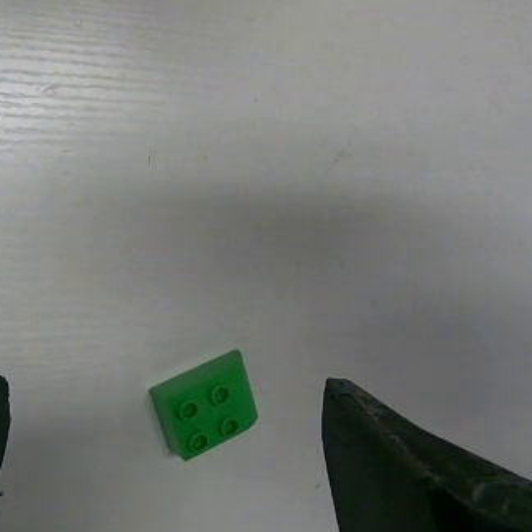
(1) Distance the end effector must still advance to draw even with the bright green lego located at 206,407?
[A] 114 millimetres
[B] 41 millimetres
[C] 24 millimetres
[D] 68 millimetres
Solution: D
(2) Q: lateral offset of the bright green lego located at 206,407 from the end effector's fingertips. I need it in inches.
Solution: Right 0.6 inches
